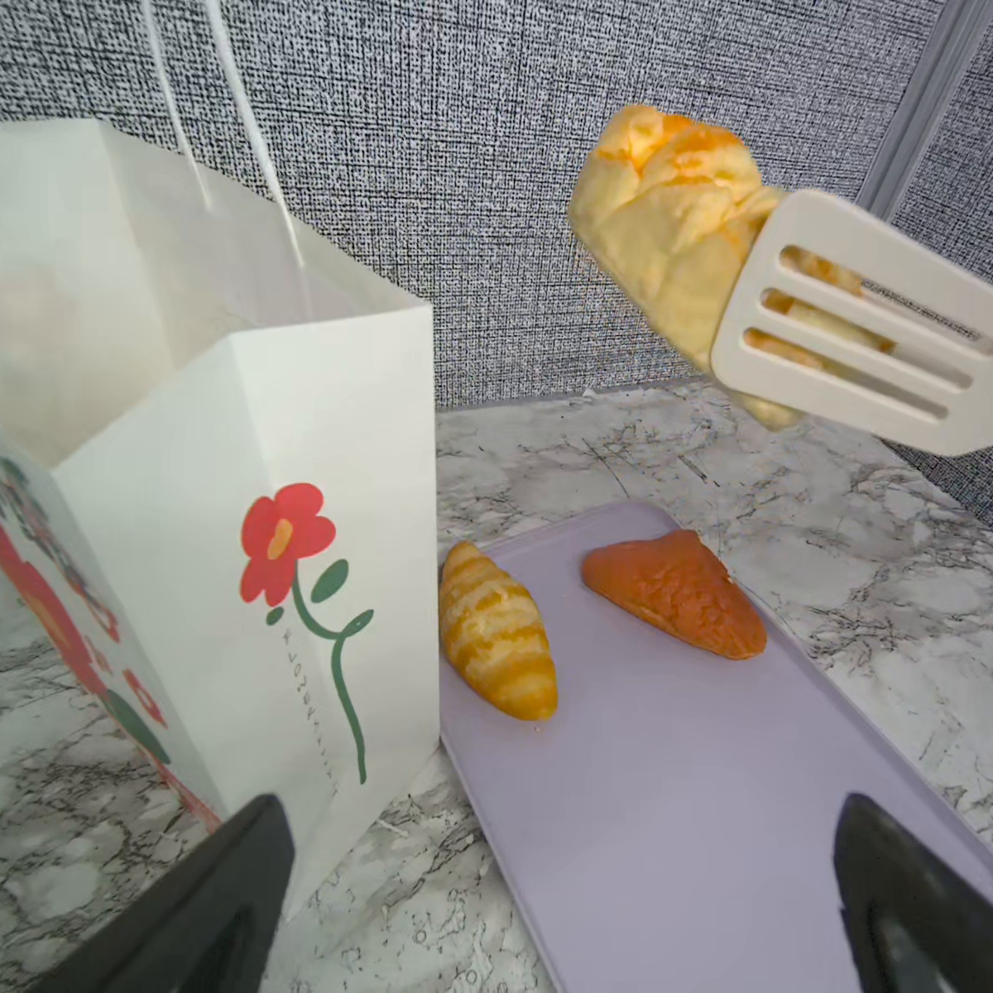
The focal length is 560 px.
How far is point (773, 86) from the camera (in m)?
0.583
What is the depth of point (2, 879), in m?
0.268
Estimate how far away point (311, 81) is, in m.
0.423
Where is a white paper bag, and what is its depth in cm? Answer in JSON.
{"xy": [165, 401], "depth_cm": 12.2}
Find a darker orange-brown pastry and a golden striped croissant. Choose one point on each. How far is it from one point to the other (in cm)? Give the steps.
Darker orange-brown pastry: at (667, 581), depth ≈ 41.5 cm
Golden striped croissant: at (491, 622), depth ≈ 36.2 cm
Gap across the image ≈ 12.7 cm
Depth gap = 41.5 − 36.2 = 5.3 cm
Total distance = √(gap across the image² + depth gap²) = √(12.7² + 5.3²) = 13.8 cm
